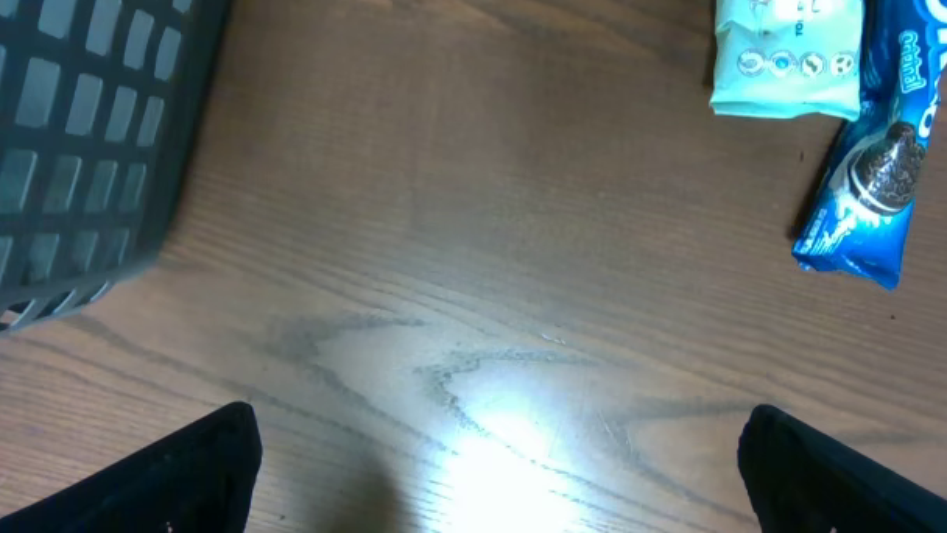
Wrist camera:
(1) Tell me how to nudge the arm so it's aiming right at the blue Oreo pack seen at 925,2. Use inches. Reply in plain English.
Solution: Along its own axes, the gripper should go toward the blue Oreo pack seen at 925,2 by 8 inches to the right and 3 inches up.
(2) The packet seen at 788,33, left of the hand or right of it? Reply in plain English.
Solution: To bring the tool in line with the packet seen at 788,33, nudge it right.
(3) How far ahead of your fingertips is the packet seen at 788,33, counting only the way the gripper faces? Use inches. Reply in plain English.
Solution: Measured along the approach axis, the fingertips are short of the packet seen at 788,33 by 8 inches.
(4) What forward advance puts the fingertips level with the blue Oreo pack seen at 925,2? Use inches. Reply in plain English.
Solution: The approach-axis offset between the TCP and the blue Oreo pack seen at 925,2 is 8 inches.
